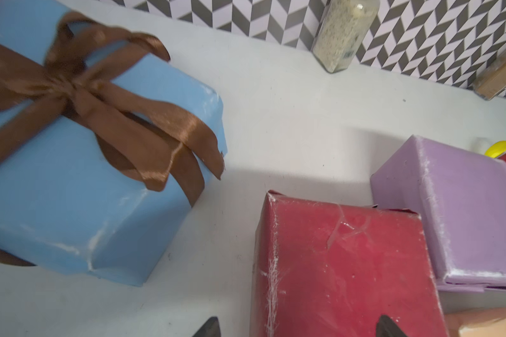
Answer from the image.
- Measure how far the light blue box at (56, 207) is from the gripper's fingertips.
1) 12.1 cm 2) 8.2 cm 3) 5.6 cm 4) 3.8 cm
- 1) 12.1 cm
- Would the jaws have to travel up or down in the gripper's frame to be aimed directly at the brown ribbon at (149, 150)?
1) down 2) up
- 2) up
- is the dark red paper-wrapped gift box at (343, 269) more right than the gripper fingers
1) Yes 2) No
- 1) Yes
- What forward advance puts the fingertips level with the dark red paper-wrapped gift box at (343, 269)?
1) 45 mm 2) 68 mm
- 1) 45 mm
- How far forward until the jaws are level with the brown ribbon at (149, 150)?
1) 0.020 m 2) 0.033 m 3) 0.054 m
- 3) 0.054 m
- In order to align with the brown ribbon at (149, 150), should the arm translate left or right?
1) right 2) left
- 2) left
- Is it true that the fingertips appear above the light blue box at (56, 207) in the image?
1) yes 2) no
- 2) no
